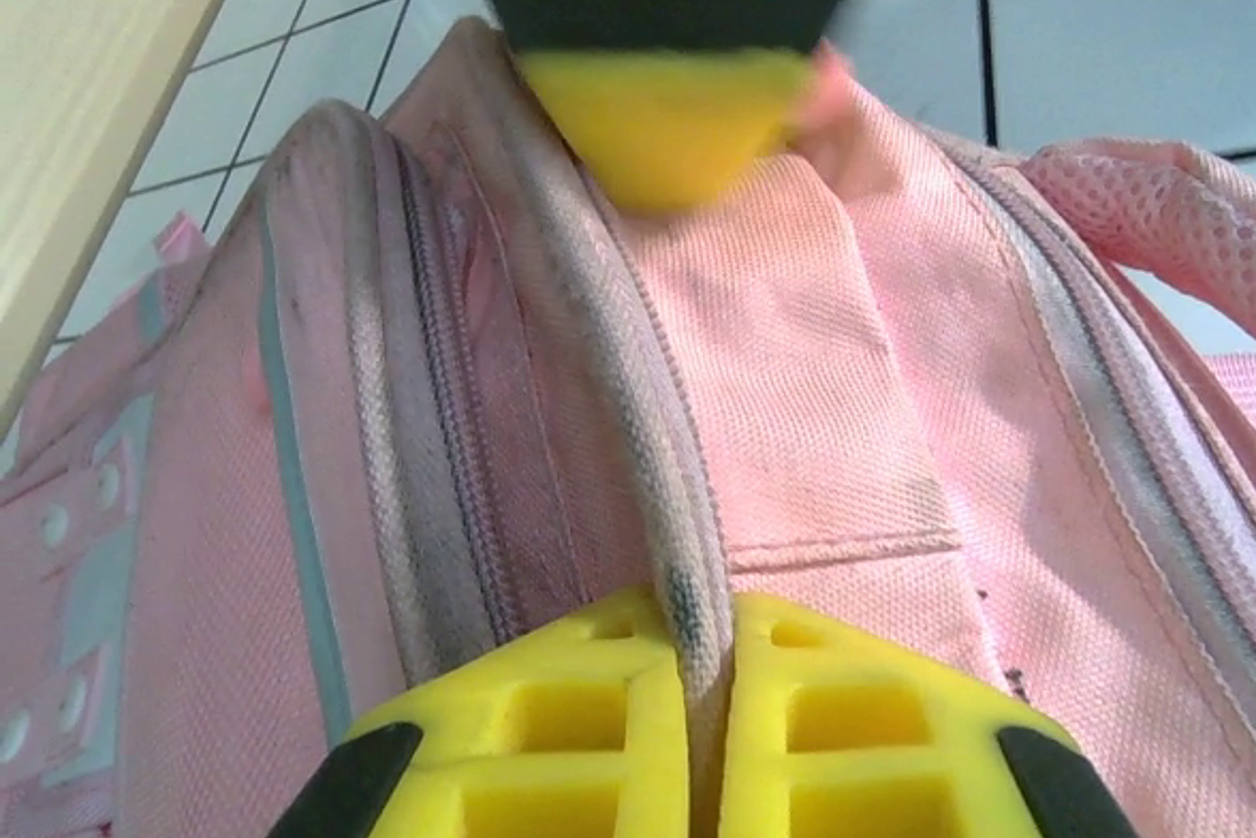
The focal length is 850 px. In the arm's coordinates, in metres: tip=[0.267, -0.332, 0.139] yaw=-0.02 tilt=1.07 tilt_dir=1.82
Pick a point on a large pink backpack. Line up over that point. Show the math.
Large pink backpack: pixel (449, 402)
Spot straight below the gripper: (933, 746)
Error right in the image ≈ -0.032 m
Error up in the image ≈ 0.031 m
Image right, in the arm's axes = (cos(yaw), sin(yaw)) = (cos(-0.02), sin(-0.02)) = (1.000, -0.020)
Image up, in the arm's axes = (-sin(yaw), cos(yaw)) = (0.020, 1.000)
Move = error right × image right + error up × image up = -0.032 × (1.000, -0.020) + 0.031 × (0.020, 1.000) = (-0.031, 0.032) m
Target = tip + move = (0.267, -0.332) + (-0.031, 0.032) = (0.236, -0.300) m
Distance to move = √((-0.031)² + 0.032²) = 0.045 m
Lined up to begin with (within 0.02 m)? 0.045 ≥ 0.02, so no
